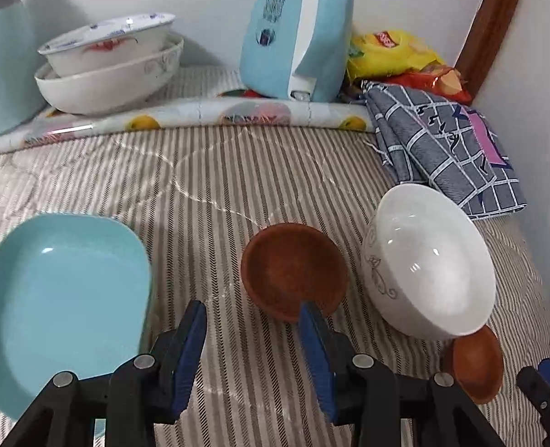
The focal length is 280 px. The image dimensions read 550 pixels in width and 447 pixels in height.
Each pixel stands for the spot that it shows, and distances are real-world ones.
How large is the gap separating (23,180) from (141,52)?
0.19 m

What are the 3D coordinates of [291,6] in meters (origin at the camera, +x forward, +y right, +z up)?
(0.246, 0.025, 0.244)

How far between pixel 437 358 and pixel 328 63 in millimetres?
328

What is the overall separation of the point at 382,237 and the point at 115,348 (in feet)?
0.60

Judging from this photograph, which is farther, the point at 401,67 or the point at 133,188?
the point at 401,67

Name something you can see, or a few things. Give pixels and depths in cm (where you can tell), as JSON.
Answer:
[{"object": "light blue square plate", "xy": [61, 304], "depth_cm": 14.8}, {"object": "blue kettle", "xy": [2, 65]}, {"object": "brown bowl", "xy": [294, 269], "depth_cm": 19.9}, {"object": "folded grey checked cloth", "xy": [448, 148]}, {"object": "rolled patterned mat", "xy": [166, 117], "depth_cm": 26.7}, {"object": "white bowl", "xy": [431, 260], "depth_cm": 21.2}]

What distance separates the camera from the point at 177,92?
330 millimetres

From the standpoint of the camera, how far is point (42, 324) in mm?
136

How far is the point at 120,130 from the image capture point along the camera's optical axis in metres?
0.26

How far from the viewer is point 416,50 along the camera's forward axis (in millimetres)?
342

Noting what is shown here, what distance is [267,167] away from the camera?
27.1cm

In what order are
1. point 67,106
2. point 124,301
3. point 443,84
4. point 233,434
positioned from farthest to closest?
point 443,84 > point 67,106 > point 124,301 > point 233,434

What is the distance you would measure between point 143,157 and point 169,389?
0.786 feet

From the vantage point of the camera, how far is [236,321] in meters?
0.18

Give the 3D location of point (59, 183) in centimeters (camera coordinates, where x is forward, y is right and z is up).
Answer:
(21.5, -21.0, 4.3)

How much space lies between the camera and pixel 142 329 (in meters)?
0.12

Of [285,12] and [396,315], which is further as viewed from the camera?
[285,12]

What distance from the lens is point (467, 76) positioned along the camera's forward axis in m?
0.46
